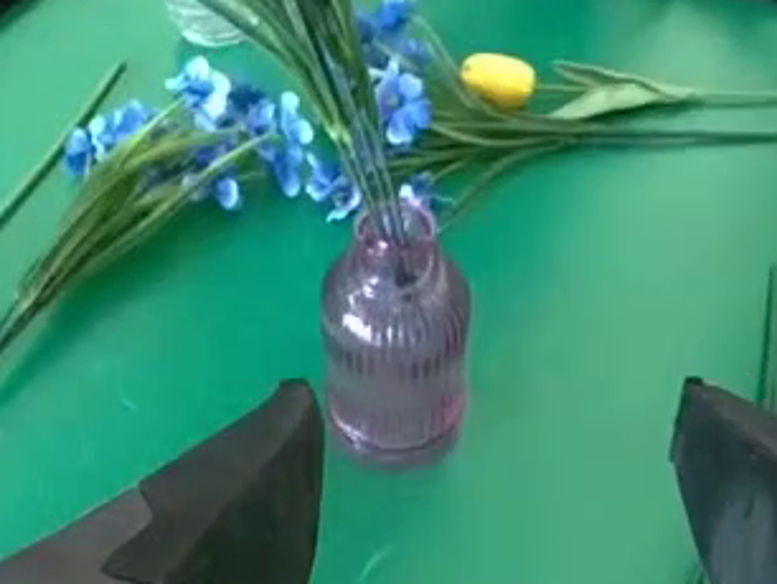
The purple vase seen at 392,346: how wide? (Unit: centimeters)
5.6 centimeters
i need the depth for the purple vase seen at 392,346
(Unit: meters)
0.312 meters
